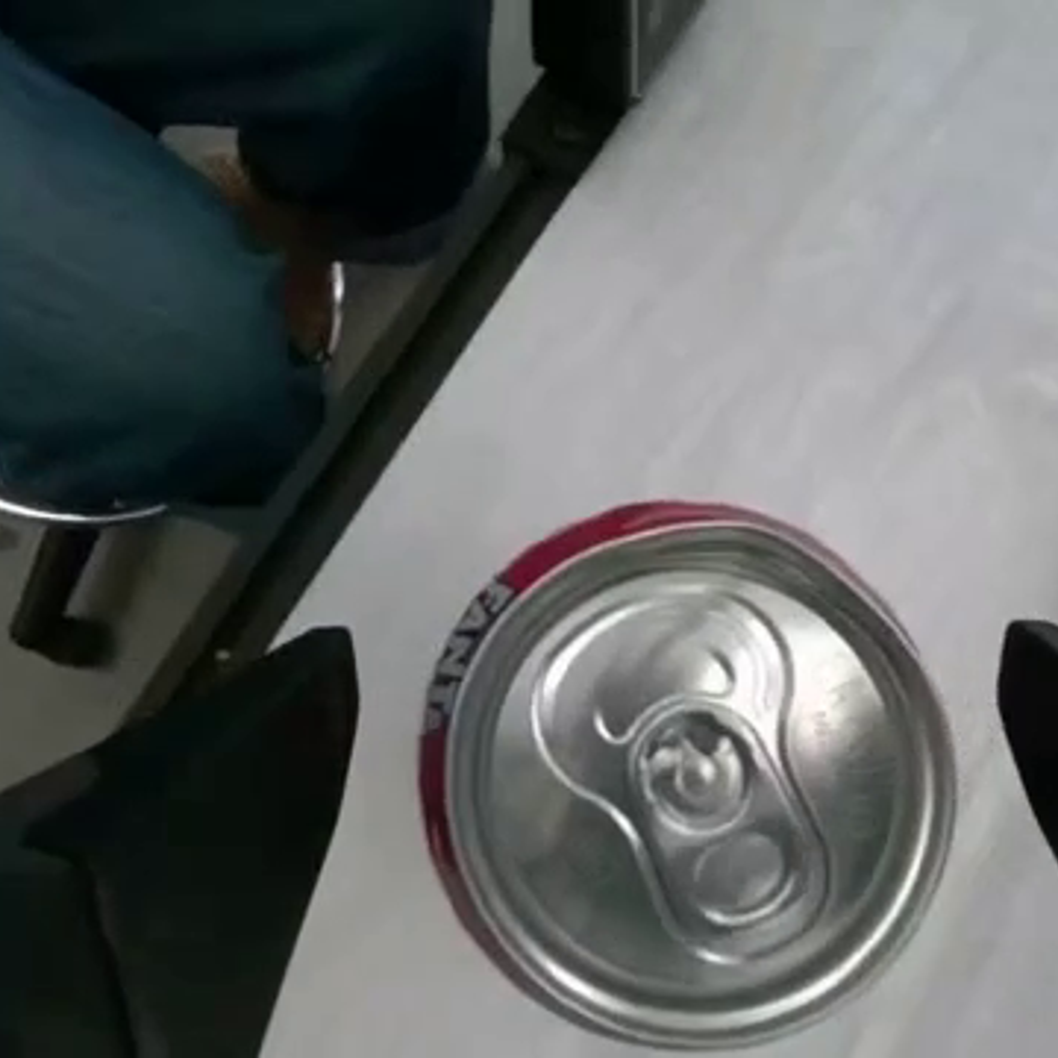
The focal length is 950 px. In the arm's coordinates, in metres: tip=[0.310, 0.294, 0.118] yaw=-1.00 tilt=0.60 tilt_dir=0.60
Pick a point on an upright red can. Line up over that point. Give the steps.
Upright red can: at (680, 768)
Where the gripper would land: (677, 690)
Gap right in the picture ≈ 0.000 m
Gap up in the picture ≈ -0.009 m
Picture right, in the arm's axes = (cos(yaw), sin(yaw)) = (cos(-1.00), sin(-1.00)) = (0.540, -0.841)
Picture up, in the arm's axes = (-sin(yaw), cos(yaw)) = (0.841, 0.540)
Move = gap right × picture right + gap up × picture up = 0.000 × (0.540, -0.841) + (-0.009) × (0.841, 0.540) = (-0.008, -0.005) m
Goal = tip + move = (0.310, 0.294) + (-0.008, -0.005) = (0.302, 0.289) m
Length of the move = √((-0.008)² + (-0.005)²) = 0.009 m
Lined up before moving (within 0.02 m)? 0.009 < 0.02, so yes
